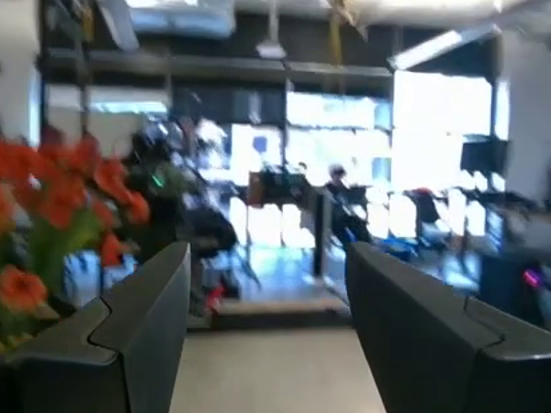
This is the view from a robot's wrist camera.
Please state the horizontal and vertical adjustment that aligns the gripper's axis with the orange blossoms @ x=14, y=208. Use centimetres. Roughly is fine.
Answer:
Go 22 centimetres to the left and 10 centimetres down.
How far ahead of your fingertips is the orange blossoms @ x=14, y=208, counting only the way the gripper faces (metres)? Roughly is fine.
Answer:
Roughly 0.28 metres.
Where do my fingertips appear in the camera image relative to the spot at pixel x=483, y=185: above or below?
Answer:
The fingertips appear below the spot at pixel x=483, y=185 in the camera image.
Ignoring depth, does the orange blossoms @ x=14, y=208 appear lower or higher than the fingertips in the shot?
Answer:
In the shot, the orange blossoms @ x=14, y=208 appears higher than the fingertips.
